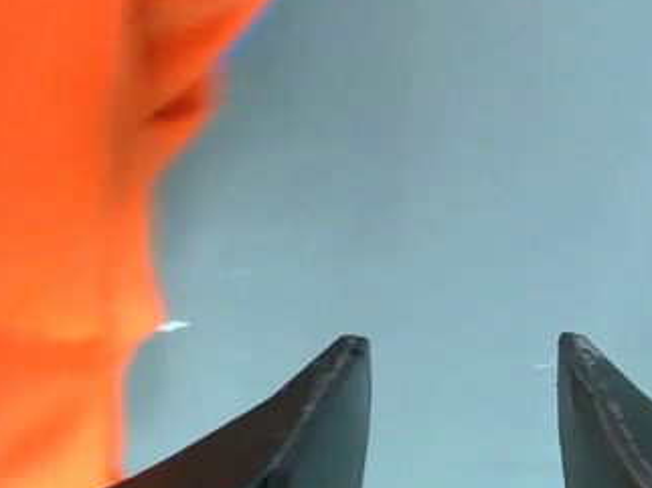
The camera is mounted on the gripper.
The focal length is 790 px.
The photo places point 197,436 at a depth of twenty-two centimetres.
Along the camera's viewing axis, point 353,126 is twenty centimetres out.
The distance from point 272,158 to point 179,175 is two centimetres.
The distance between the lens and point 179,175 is nineteen centimetres.
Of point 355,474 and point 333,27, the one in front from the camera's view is point 355,474.
